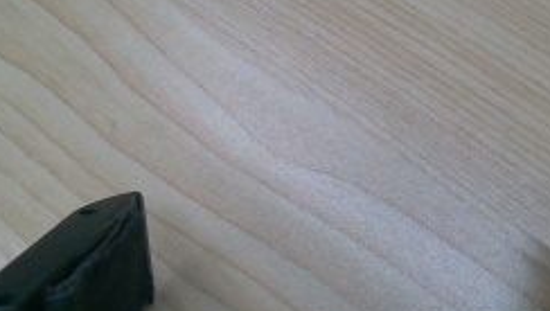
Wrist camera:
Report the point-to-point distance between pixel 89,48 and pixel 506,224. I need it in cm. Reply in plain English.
approx 11.4 cm
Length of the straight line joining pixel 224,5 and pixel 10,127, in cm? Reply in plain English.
I get 6.4 cm.
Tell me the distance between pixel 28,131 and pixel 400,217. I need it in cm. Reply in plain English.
roughly 9.1 cm
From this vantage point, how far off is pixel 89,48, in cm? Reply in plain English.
I'd estimate 13.7 cm.
